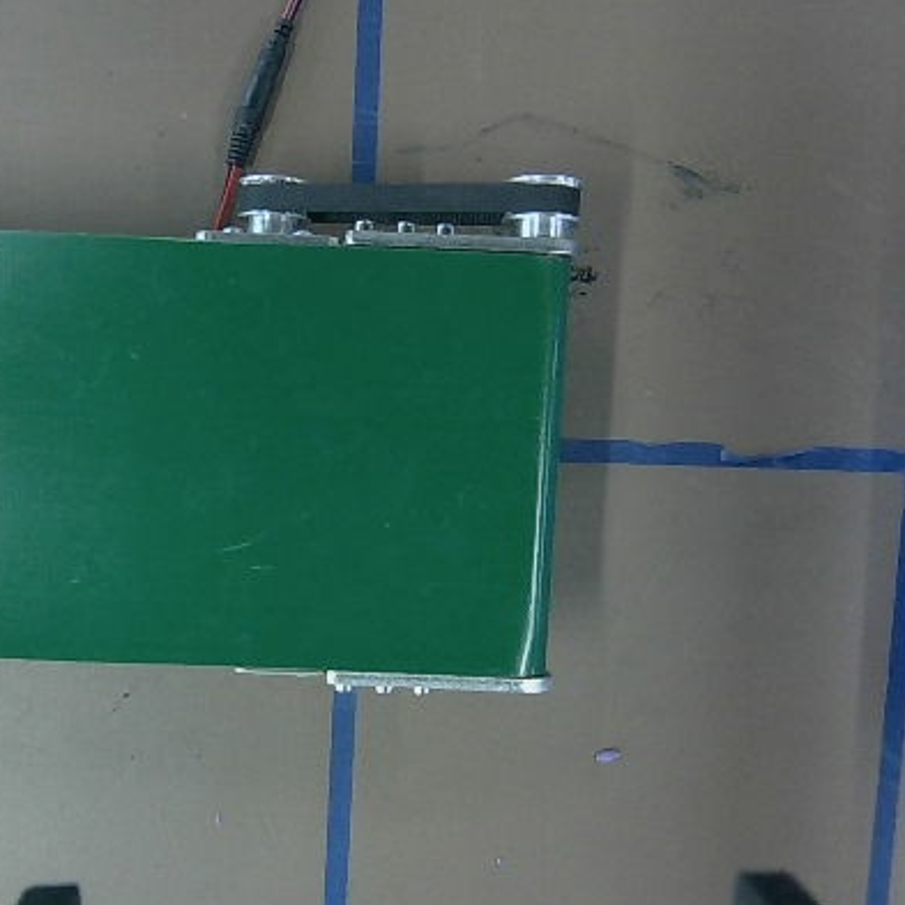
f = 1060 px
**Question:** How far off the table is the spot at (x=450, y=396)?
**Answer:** ~6.7cm.

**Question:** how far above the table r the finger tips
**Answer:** ~28.8cm.

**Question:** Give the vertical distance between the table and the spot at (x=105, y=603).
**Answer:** ~6.7cm.

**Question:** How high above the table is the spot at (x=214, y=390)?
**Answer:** ~6.7cm.

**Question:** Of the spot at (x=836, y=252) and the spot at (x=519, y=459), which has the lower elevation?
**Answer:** The spot at (x=836, y=252).

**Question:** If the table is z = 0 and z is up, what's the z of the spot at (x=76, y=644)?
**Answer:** ~6.7cm.

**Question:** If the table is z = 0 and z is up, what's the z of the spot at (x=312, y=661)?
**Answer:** ~6.8cm.

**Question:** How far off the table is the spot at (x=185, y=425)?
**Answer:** ~6.7cm.

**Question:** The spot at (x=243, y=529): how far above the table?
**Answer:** ~6.6cm.

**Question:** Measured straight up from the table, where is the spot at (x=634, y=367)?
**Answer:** ~0.0cm.

